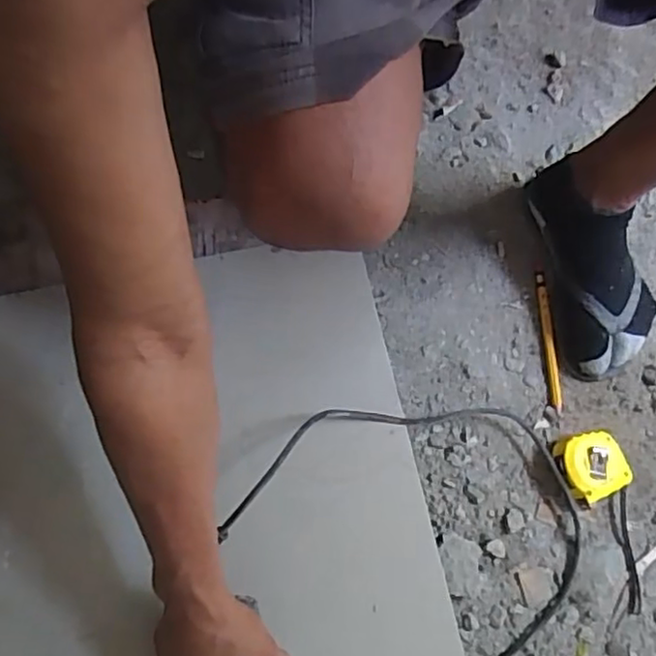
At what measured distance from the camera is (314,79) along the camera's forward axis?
37.9cm

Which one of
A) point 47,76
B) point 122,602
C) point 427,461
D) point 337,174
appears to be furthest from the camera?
point 427,461

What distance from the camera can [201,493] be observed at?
0.463m

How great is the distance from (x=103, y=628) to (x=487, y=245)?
0.573m

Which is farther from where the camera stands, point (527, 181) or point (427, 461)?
point (527, 181)

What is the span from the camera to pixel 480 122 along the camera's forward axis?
2.617 feet

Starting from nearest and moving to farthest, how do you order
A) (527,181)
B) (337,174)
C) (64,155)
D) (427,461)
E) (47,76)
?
(47,76) → (64,155) → (337,174) → (427,461) → (527,181)

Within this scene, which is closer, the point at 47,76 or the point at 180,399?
the point at 47,76

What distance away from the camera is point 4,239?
708mm

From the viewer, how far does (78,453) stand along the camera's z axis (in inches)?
24.89

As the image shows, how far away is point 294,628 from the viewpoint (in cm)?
60.3

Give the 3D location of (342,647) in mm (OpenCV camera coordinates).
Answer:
(13, 305, 609)

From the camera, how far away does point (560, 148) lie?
2.663 feet

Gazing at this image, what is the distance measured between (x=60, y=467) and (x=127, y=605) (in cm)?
14.7

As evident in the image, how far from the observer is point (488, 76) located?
0.821 meters

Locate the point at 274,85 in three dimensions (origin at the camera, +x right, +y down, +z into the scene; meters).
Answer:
(-0.032, -0.146, 0.385)

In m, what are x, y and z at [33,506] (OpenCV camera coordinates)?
(-0.286, 0.173, 0.618)

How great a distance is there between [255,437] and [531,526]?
0.305m

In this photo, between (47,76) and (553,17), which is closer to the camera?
(47,76)

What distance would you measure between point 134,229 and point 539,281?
0.540 metres

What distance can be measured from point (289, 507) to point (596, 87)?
2.187ft

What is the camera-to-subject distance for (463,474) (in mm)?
681

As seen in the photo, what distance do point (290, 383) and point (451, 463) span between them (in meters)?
0.192
